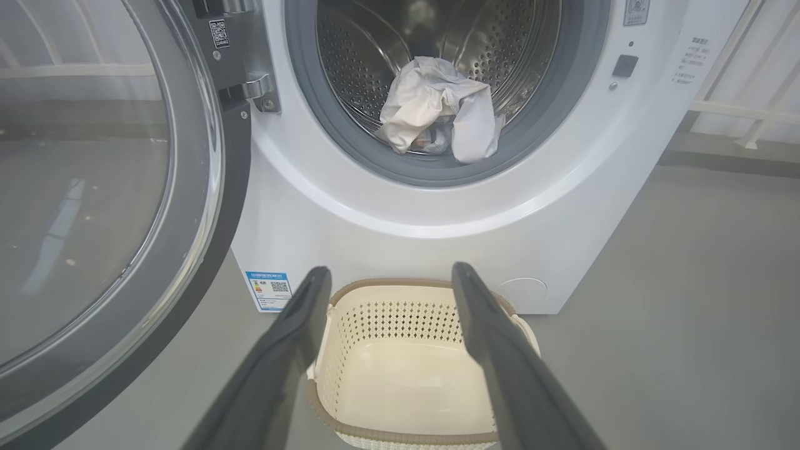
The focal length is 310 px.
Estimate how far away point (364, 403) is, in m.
0.46
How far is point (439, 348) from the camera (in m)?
0.53
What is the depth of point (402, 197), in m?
0.41
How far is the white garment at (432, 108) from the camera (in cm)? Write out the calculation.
Physical size ~ 15.2 cm
Edge pixels: (388, 96), (501, 128)
Apparent size = sqrt((501 - 388)**2 + (128 - 96)**2) = 117 px
Depth = focal length * physical size / apparent size = 310 * 15.2 / 117 = 40.3 cm
